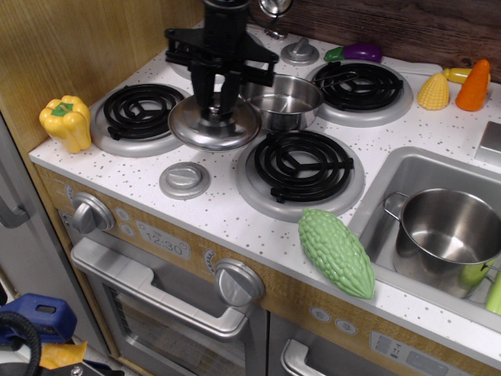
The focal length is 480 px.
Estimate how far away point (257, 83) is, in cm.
43.2
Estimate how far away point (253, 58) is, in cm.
41.2
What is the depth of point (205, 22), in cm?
39.6
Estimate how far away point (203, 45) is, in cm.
41.3
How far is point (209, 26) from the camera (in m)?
0.397
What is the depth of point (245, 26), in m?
0.428
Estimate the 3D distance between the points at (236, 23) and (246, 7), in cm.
1.5
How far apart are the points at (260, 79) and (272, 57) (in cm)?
2.3
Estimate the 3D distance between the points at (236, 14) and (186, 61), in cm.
7.4
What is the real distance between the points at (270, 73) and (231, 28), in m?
0.055
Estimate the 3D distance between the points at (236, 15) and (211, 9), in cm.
2.0
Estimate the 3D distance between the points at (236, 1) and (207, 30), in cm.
3.9
